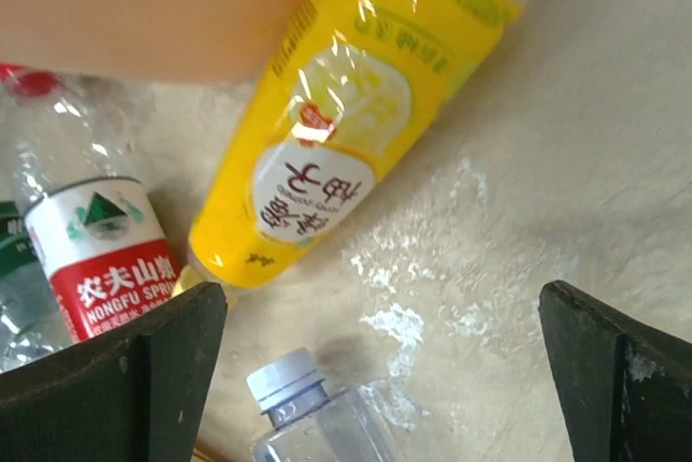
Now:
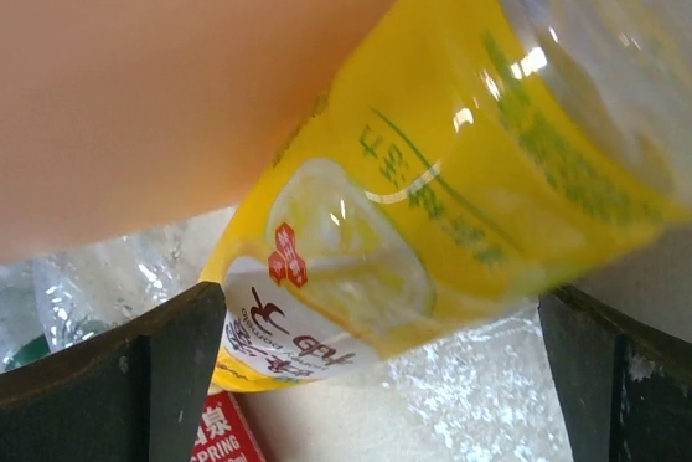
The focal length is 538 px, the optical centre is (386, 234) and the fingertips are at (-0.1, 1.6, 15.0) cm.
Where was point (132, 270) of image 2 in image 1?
[88, 148]
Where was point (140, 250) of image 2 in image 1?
[97, 128]
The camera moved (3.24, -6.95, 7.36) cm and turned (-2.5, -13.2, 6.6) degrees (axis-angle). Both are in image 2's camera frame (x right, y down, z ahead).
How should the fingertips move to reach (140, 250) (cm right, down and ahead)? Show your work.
Match in image 1: (97, 128)
Lens distortion: small
Without the rotation = (97, 128) rotated by (2.5, 13.2, -6.6) degrees = (229, 139)
Shift in y = 139 − 250 = -111 px
Pixels from centre = 139 − 234 = -95 px
Depth = (focal length × move down − pixels from centre × move ahead) ÷ shift = (538 × (-6.95) − (-95) × 7.36) ÷ (-111) = (-3739.1 − (-699.2)) ÷ (-111) = -3039.9 ÷ (-111) = 27.4 cm
Right of the camera = (x − centre x) × depth ÷ focal length = (140 − 386) × 27.4 ÷ 538 = -12.5 cm
Down from the camera = (y − centre y) × depth ÷ focal length = (250 − 234) × 27.4 ÷ 538 = 0.8 cm
Offset = (right, down, depth) − fingertips = (-12.5, 0.8, 27.4) − (-0.1, 1.6, 15.0) = (-12.4, -0.8, 12.4) cm
If I closed now, would that point be between the fingertips? no
